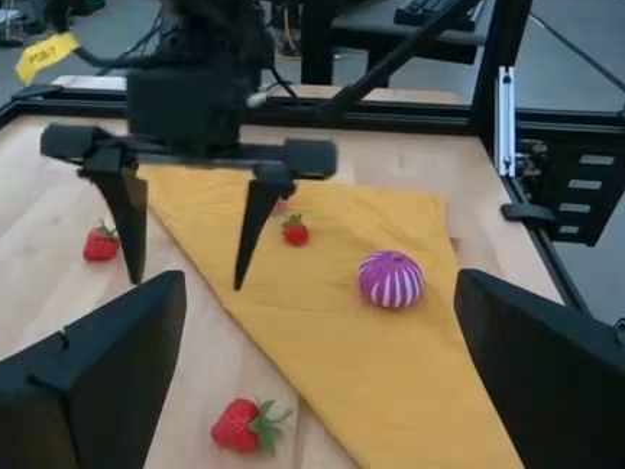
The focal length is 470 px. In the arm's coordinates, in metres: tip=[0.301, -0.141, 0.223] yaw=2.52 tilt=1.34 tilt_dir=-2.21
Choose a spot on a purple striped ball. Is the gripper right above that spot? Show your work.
Purple striped ball: pixel (392, 280)
Spot straight below the gripper: below the picture
Gap right in the picture ≈ 0.090 m
Gap up in the picture ≈ 0.216 m
Picture right, in the arm's axes = (cos(yaw), sin(yaw)) = (cos(2.52), sin(2.52)) = (-0.813, 0.582)
Picture up, in the arm's axes = (-sin(yaw), cos(yaw)) = (-0.582, -0.813)
Move = gap right × picture right + gap up × picture up = 0.090 × (-0.813, 0.582) + 0.216 × (-0.582, -0.813) = (-0.199, -0.123) m
Target = tip + move = (0.301, -0.141) + (-0.199, -0.123) = (0.102, -0.264) m
Distance to move = √((-0.199)² + (-0.123)²) = 0.234 m
Lined up (within 0.02 m)? 0.234 ≥ 0.02, so no
